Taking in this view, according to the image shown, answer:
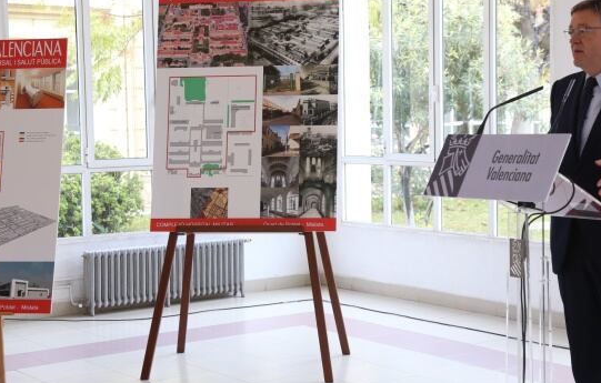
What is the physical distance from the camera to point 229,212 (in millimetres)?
5811

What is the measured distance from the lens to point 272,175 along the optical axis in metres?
5.83

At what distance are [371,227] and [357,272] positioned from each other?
1.45ft

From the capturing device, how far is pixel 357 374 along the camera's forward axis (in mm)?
5874

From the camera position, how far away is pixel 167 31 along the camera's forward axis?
19.7 ft

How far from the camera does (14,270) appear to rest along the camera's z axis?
18.6ft

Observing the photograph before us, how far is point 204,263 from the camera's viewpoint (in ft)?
28.0

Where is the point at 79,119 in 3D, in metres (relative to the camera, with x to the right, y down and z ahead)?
(-1.72, -0.56, 8.21)

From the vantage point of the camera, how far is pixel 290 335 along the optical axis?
23.0 feet

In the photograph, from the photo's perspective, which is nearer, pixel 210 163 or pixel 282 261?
pixel 210 163

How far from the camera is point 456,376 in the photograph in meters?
5.80

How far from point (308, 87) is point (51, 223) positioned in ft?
5.24

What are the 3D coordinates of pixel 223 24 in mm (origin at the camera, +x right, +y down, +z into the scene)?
(-435, -946, 5975)

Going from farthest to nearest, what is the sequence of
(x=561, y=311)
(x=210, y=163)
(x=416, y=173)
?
(x=416, y=173) > (x=561, y=311) > (x=210, y=163)

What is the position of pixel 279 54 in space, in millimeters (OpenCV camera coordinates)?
(-119, -769, 5920)

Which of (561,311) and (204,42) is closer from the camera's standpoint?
(204,42)

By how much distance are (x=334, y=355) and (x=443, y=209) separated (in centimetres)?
218

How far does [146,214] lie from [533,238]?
314 centimetres

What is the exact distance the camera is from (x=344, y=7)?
9.12 meters

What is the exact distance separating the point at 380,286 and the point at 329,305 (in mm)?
762

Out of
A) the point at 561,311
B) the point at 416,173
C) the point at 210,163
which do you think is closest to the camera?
the point at 210,163

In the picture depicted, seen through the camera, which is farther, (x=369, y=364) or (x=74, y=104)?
(x=74, y=104)

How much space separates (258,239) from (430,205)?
164 centimetres
